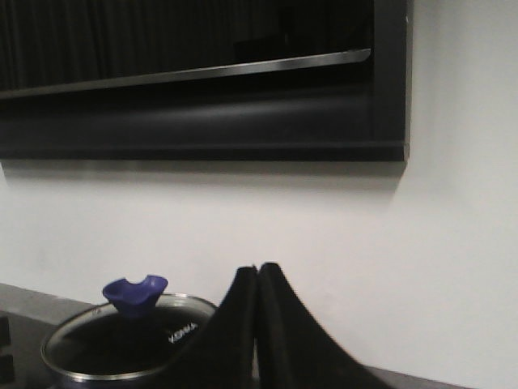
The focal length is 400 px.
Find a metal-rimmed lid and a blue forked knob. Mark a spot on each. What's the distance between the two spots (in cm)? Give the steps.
Metal-rimmed lid: at (99, 344), depth ~ 36.9 cm
Blue forked knob: at (133, 300), depth ~ 37.4 cm
Offset in the image plane ~ 4.9 cm
Depth offset = 37.4 - 36.9 = 0.5 cm
Straight-line distance = sqrt(offset in the image plane**2 + depth offset**2) = sqrt(4.9**2 + 0.5**2) = 4.9 cm
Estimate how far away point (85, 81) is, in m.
0.674
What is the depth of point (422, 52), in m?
0.490
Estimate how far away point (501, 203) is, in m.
0.482
